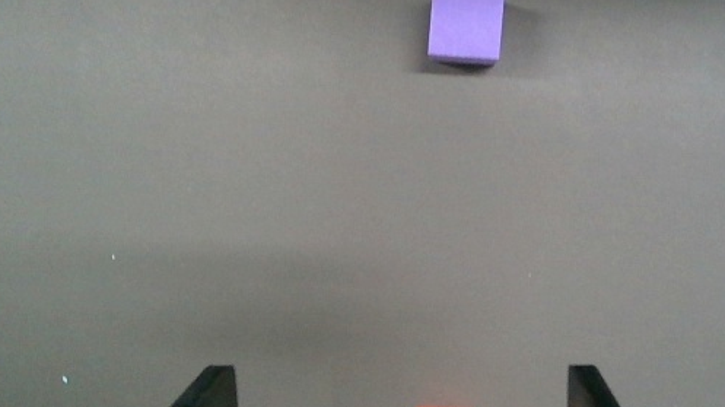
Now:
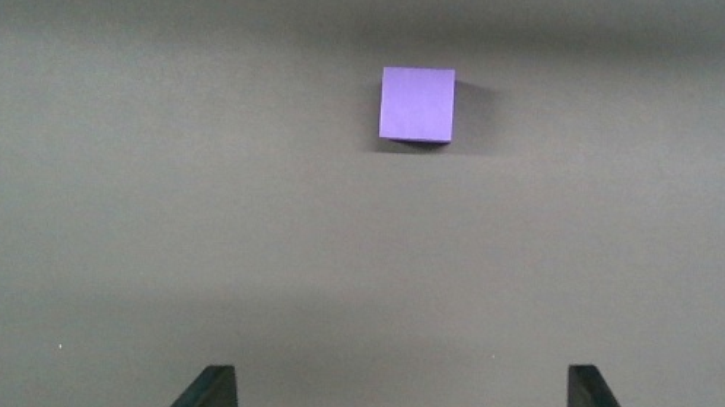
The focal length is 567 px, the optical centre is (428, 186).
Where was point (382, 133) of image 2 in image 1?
[431, 51]
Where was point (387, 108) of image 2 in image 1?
[436, 25]
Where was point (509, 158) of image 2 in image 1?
[553, 81]
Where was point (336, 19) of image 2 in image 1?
out of view
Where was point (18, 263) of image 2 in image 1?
[69, 178]
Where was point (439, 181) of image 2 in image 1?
[483, 103]
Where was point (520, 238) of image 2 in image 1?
[560, 161]
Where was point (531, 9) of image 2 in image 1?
out of view
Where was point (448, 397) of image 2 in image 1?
[485, 313]
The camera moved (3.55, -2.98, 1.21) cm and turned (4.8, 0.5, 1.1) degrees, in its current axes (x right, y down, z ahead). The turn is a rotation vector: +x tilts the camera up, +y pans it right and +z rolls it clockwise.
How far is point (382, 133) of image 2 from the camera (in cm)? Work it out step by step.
In image 1: (431, 51)
Lens distortion: small
Without the rotation = (431, 51) rotated by (-4.8, -0.5, -1.1) degrees = (424, 100)
Parallax in x = 424 - 382 = 42 px
Pixels from centre = 424 - 428 = -4 px
Depth = (focal length · move right - pixels from centre · move ahead) / parallax = (567 · 3.55 - (-4) · 1.21) / 42 = (2012.85 - (-4.84)) / 42 = 2017.69 / 42 = 48.0 cm
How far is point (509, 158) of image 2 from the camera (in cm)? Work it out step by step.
In image 1: (553, 81)
Lens distortion: small
Without the rotation = (553, 81) rotated by (-4.8, -0.5, -1.1) degrees = (545, 127)
Parallax in x = 545 - 509 = 36 px
Pixels from centre = 545 - 428 = 117 px
Depth = (focal length · move right - pixels from centre · move ahead) / parallax = (567 · 3.55 - 117 · 1.21) / 36 = (2012.85 - 141.57) / 36 = 1871.28 / 36 = 52.0 cm
